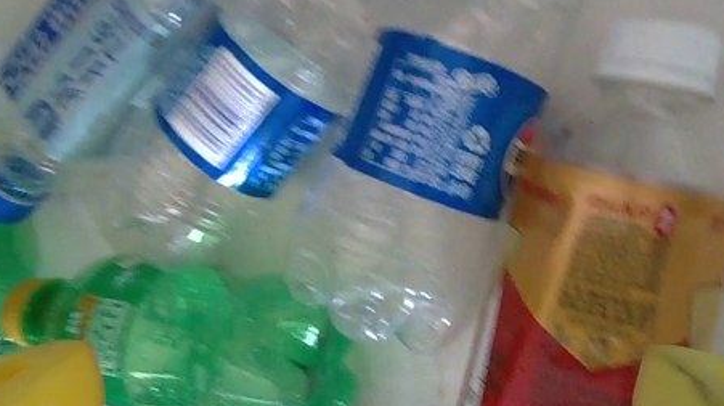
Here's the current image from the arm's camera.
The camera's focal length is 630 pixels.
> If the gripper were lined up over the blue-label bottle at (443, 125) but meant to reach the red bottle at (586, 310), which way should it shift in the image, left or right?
Right
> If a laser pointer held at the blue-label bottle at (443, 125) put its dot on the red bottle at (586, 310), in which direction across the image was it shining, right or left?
Right
